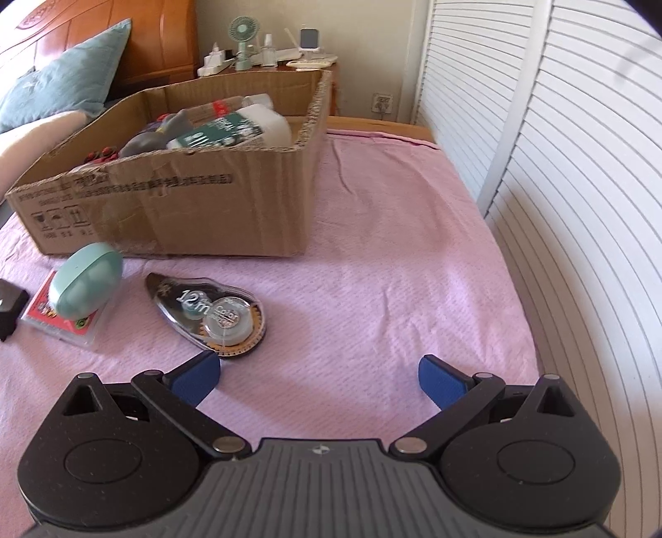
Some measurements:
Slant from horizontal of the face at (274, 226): 89 deg
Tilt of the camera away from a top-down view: 43 deg
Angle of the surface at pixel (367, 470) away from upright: 51 deg
